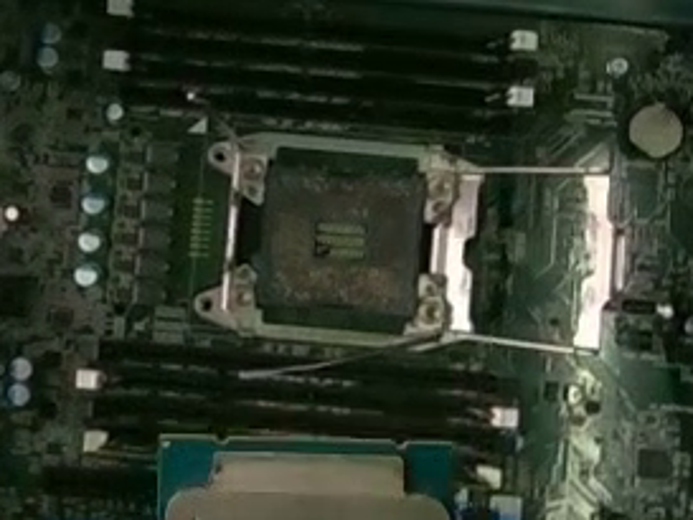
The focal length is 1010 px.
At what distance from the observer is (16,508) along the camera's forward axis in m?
0.367

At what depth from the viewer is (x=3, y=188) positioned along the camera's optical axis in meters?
0.364

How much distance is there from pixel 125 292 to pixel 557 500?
175 mm

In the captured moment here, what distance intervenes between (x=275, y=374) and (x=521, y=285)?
97 millimetres

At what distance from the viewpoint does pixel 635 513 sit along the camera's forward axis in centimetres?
39.0

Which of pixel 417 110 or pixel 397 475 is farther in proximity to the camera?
pixel 417 110

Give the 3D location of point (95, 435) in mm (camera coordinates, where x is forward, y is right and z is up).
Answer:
(353, -88, -61)

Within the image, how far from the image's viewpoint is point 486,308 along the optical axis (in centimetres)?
38.2

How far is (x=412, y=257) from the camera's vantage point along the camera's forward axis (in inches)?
14.83

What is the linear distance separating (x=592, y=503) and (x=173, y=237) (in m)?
0.182

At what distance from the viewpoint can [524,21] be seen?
0.377 metres

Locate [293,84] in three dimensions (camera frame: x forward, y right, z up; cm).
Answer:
(37.3, -2.0, 6.6)

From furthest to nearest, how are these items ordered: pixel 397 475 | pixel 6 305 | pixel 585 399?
1. pixel 585 399
2. pixel 6 305
3. pixel 397 475

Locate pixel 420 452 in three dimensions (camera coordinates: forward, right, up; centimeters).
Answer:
(17.0, 1.2, -3.1)

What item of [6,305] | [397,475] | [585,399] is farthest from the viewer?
[585,399]

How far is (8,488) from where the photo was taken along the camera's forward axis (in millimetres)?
367

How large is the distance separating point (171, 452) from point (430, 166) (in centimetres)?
24.2

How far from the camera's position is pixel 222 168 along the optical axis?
37.1cm

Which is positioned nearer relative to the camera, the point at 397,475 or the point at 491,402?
the point at 397,475

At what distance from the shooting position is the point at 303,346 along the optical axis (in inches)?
14.80

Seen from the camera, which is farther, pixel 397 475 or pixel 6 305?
pixel 6 305

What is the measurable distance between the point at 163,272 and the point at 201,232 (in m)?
0.021

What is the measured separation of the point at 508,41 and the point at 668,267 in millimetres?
104
